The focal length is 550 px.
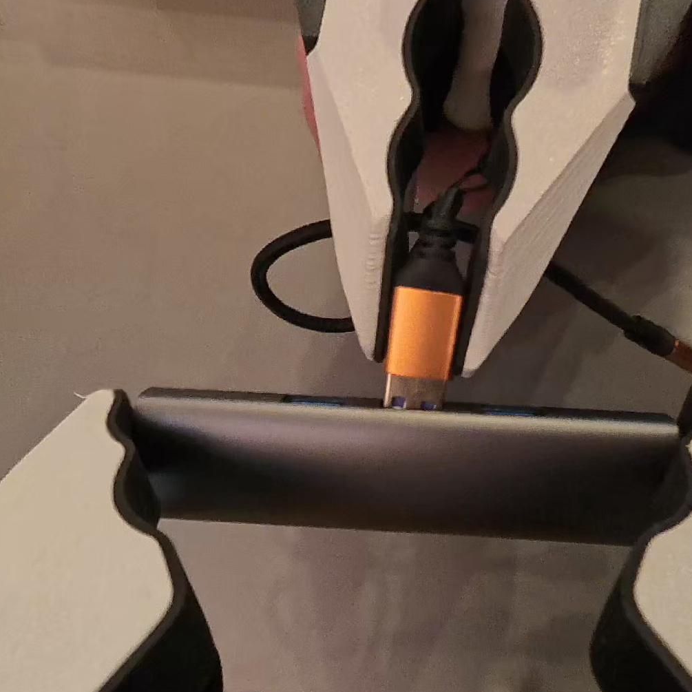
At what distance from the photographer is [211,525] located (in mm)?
241

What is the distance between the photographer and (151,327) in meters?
0.27

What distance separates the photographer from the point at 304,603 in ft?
0.75

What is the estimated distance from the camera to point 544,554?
0.738 feet

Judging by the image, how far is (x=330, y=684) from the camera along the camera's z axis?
0.22 m

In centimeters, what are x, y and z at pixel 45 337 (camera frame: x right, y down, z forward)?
(-13.2, 0.1, 26.9)

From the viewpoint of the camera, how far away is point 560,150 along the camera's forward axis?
10.9 cm

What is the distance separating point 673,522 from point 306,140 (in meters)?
0.25

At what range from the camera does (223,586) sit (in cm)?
23.3

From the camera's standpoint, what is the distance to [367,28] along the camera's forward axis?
0.12 m

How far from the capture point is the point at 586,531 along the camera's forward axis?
106mm

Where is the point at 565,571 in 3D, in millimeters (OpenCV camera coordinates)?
(97, 100, 222)

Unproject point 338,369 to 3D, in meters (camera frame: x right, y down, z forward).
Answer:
(-0.001, 0.014, 0.255)
